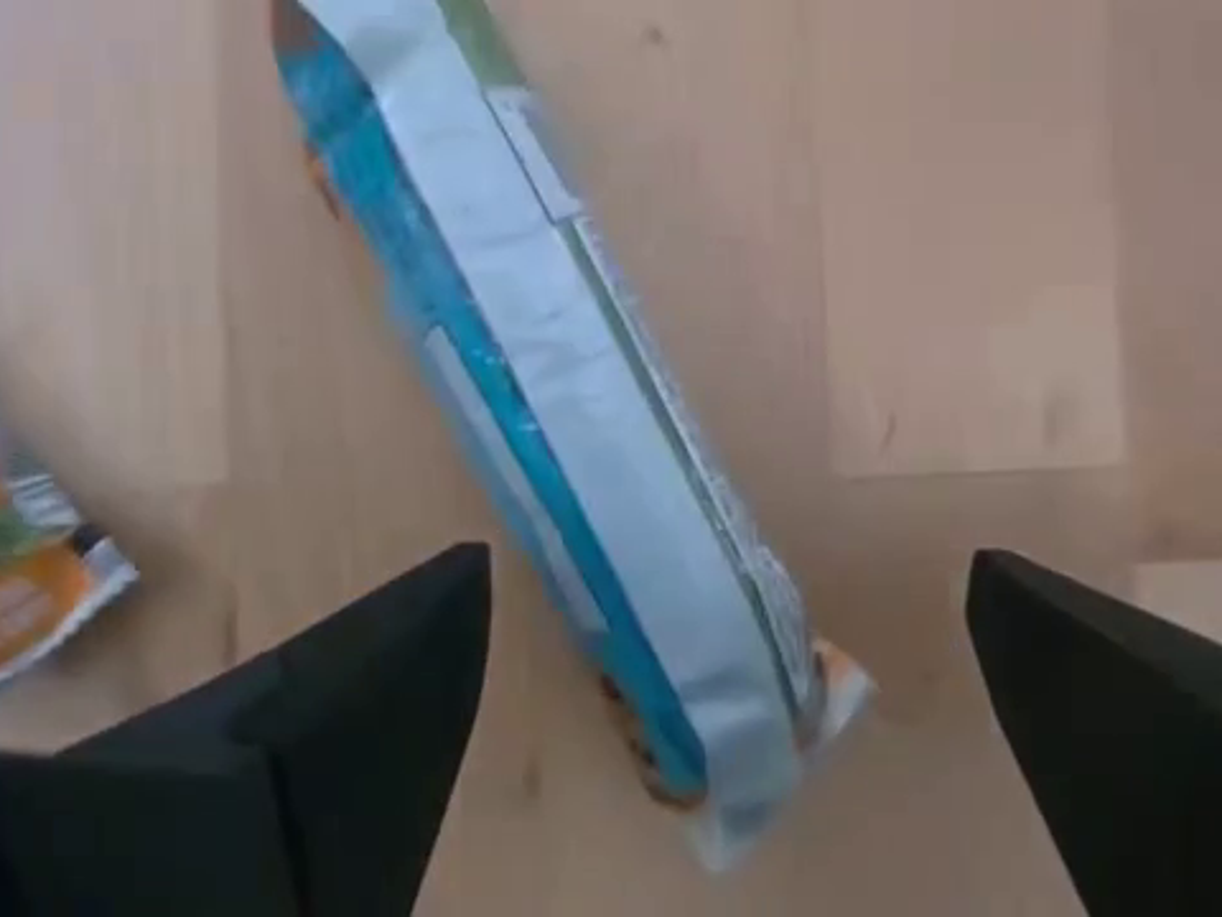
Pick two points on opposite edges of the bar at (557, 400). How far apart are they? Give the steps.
Actual size ≈ 2.9 cm
Opposite edges: (471, 450), (652, 347)
Size in pixels = sqrt((652 - 471)^2 + (450 - 347)^2) = 208 px
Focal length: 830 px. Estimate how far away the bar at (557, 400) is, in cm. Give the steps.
Distance = focal length * actual size / size in pixels = 830 * 2.9 / 208 = 11.6 cm
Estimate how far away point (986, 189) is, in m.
0.135
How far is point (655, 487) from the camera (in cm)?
10.9
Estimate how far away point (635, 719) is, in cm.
11.2
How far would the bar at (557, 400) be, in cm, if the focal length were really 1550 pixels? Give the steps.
Distance = focal length * actual size / size in pixels = 1550 * 2.9 / 208 = 21.6 cm
